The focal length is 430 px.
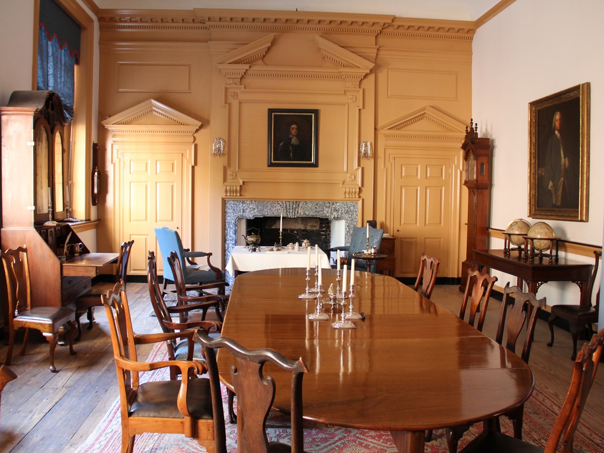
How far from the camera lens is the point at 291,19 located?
23.8 feet

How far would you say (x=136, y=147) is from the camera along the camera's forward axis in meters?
7.37

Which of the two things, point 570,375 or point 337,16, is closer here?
point 570,375

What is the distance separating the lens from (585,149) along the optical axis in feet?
16.3

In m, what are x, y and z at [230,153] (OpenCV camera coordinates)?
(-1.21, -1.24, 7.36)

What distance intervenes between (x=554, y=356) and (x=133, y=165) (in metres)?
6.61

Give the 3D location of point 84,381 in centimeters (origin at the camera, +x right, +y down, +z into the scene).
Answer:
(-179, 127, 354)

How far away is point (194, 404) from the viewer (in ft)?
6.82

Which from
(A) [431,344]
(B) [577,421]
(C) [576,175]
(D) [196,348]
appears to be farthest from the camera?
(C) [576,175]

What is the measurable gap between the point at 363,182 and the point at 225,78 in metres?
2.94

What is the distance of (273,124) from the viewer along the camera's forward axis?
739cm

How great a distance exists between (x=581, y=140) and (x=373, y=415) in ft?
16.1

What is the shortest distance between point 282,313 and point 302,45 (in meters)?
5.95

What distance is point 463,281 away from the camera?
715 cm

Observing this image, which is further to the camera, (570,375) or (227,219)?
(227,219)

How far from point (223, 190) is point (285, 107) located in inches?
69.3

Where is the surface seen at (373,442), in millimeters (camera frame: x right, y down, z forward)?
(455, 1368, 2766)

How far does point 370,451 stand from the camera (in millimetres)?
2664

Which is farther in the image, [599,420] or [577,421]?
[599,420]

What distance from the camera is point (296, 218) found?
7804mm

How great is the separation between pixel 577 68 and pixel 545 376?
3.64 meters

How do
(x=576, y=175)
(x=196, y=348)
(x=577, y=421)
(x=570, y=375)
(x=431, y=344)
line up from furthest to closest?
(x=576, y=175)
(x=570, y=375)
(x=196, y=348)
(x=431, y=344)
(x=577, y=421)

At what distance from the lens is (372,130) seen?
753 centimetres
